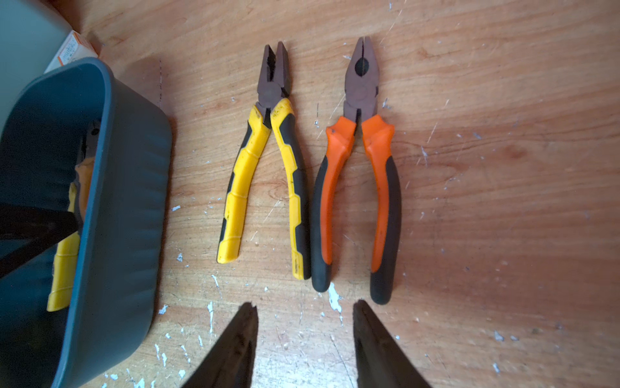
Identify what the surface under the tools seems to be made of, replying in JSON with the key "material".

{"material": "wood"}

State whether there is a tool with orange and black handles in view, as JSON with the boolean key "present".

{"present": true}

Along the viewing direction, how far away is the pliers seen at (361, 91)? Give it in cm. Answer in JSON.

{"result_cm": 14.7}

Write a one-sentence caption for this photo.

Two pairs of pliers with colourful handles lie side by side on a worn wooden surface next to a blue-grey bin.

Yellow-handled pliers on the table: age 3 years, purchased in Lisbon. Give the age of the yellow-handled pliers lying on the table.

3 years

